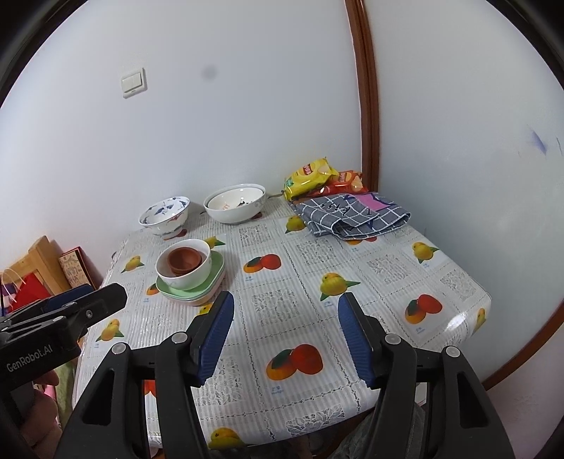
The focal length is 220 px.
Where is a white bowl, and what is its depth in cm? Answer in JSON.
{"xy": [233, 196], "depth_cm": 71.3}
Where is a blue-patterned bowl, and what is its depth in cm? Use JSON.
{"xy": [157, 214], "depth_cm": 64.7}
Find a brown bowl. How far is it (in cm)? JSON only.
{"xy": [183, 260], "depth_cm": 41.8}
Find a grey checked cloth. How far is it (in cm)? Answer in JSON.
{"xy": [353, 214], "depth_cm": 56.0}
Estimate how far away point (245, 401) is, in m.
0.236
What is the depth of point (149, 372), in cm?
5.8
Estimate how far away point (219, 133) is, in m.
0.626
